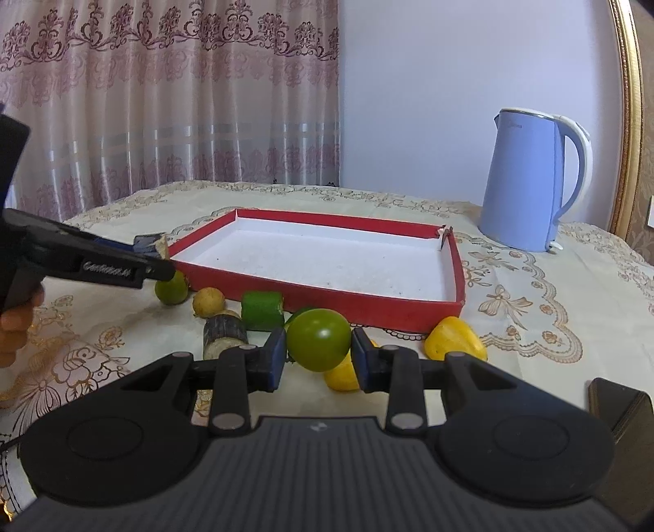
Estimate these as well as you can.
| depth at the spot at (279,391) | 19.0 cm |
| Euclidean the spot at (555,220)–the spot at (551,129) | 14.6 cm |
| Euclidean the spot at (457,238)–the spot at (215,161) | 99.8 cm |
| line length the spot at (279,391) to the spot at (305,457) | 15.4 cm |
| sensor-to-spot at (305,457) distance | 4.7 cm |
